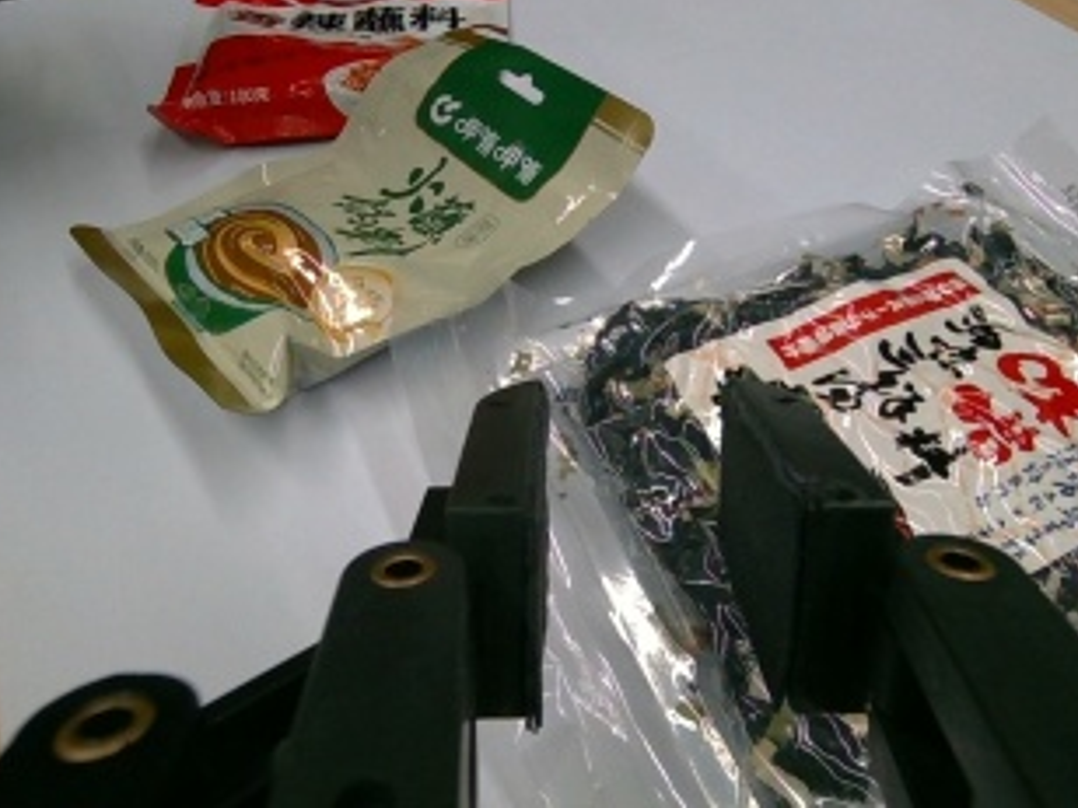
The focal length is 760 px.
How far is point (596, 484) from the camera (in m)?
0.213
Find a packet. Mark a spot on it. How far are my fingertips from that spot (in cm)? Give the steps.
Where the fingertips would meet: pixel (633, 432), depth ≈ 11.2 cm
Packet: pixel (355, 239), depth ≈ 26.6 cm
Ahead = object depth − fingertip depth = 26.6 − 11.2 = 15.4 cm
Right of the fingertips ≈ -8.5 cm
Down from the fingertips ≈ -5.8 cm
Distance = √(ahead² + right² + down²) = √(15.4² + (-8.5)² + (-5.8)²) = 18.5 cm
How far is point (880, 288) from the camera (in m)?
0.250
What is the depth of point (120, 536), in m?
0.215
